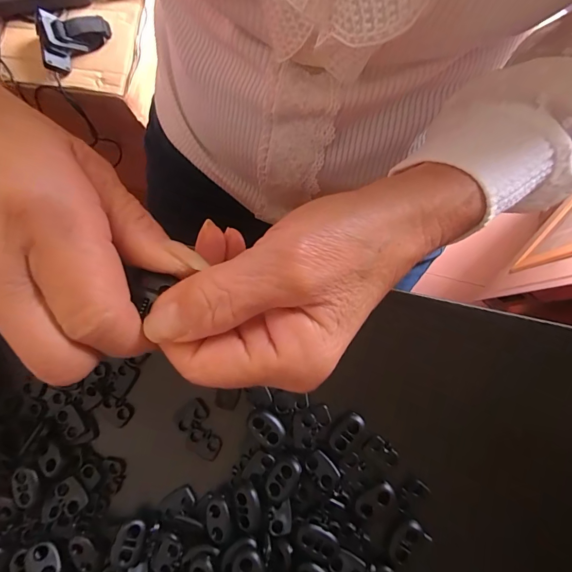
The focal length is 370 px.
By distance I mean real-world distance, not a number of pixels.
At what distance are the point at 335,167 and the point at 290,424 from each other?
0.189 meters

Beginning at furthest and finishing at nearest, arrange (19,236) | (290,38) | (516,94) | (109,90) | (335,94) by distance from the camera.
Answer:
(109,90) > (335,94) > (290,38) > (516,94) > (19,236)

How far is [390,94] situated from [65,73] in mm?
487

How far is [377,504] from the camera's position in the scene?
180mm

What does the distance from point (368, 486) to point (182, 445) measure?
0.323 ft

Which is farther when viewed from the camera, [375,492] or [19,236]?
[375,492]

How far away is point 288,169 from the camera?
0.940 ft

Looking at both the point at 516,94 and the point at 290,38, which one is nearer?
the point at 516,94

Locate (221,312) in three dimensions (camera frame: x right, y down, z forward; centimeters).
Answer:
(-2.1, 0.9, 12.3)

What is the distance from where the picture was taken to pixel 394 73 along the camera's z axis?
230 millimetres

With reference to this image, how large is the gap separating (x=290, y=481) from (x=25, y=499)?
0.443 ft

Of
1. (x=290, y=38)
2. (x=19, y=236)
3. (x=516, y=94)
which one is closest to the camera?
(x=19, y=236)

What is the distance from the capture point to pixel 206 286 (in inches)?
4.85

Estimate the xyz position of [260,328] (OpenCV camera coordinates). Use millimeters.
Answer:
(-9, 15, 133)

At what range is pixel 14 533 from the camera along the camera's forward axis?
19.2cm

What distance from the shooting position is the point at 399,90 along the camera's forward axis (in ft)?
0.773

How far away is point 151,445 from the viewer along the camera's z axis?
20.2 cm

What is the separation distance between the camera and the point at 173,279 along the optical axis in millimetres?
145

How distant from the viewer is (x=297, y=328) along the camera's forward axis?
0.128 metres

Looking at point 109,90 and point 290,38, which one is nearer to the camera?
point 290,38

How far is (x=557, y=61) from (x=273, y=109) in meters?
0.156

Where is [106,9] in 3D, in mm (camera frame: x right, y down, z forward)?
(-254, -391, 527)
